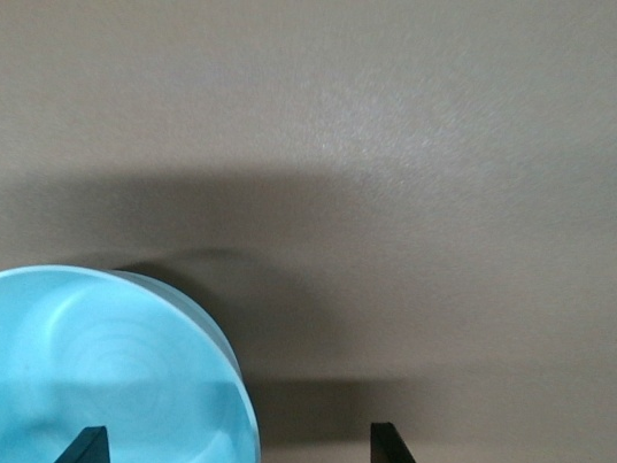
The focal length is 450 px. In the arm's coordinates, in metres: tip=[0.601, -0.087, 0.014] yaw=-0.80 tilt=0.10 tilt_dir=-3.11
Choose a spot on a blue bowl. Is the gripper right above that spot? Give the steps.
Blue bowl: pixel (39, 353)
Where the gripper would land: (242, 432)
Gap right in the image ≈ -0.087 m
Gap up in the image ≈ 0.024 m
Image right, in the arm's axes = (cos(yaw), sin(yaw)) = (cos(-0.80), sin(-0.80)) = (0.697, -0.717)
Image up, in the arm's axes = (-sin(yaw), cos(yaw)) = (0.717, 0.697)
Move = gap right × image right + gap up × image up = -0.087 × (0.697, -0.717) + 0.024 × (0.717, 0.697) = (-0.043, 0.079) m
Target = tip + move = (0.601, -0.087) + (-0.043, 0.079) = (0.558, -0.008) m
Length of the move = √((-0.043)² + 0.079²) = 0.090 m
Lined up (within 0.02 m)? 0.090 ≥ 0.02, so no
